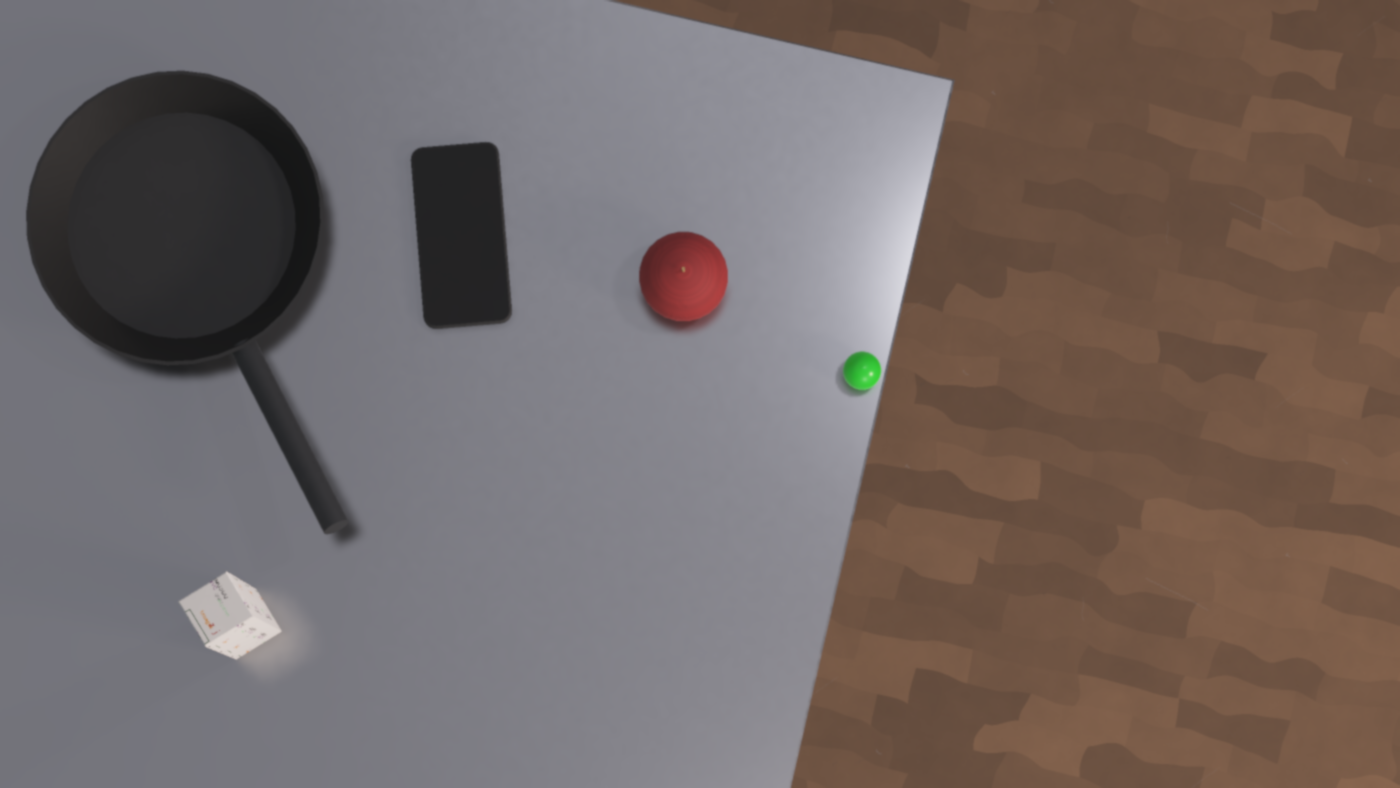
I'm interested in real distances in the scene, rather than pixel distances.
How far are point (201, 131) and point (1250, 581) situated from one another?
1202 millimetres

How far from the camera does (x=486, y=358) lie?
3.251 metres

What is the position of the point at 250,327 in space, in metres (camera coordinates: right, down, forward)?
(-0.363, -0.054, 3.227)

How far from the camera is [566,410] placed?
3246mm

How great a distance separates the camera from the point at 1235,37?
3.958 metres

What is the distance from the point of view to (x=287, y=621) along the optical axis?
322.6cm

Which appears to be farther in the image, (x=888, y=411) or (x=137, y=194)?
(x=888, y=411)

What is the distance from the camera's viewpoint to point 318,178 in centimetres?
322.1

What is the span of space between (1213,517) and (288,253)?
1.084 metres

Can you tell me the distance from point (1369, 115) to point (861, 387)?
3.070 ft

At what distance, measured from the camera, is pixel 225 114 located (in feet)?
10.700

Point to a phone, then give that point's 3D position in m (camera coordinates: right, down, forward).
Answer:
(461, 235), at (-0.194, -0.129, 3.253)

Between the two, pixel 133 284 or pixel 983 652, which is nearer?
pixel 133 284

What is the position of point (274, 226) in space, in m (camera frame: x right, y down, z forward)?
(-0.347, -0.136, 3.258)

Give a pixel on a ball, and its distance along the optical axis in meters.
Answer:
(862,370), 3.219 meters

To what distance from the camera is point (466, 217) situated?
3255 millimetres

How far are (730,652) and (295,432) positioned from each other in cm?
39.2

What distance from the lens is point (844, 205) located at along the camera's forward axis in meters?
3.266

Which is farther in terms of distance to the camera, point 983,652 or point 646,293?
point 983,652
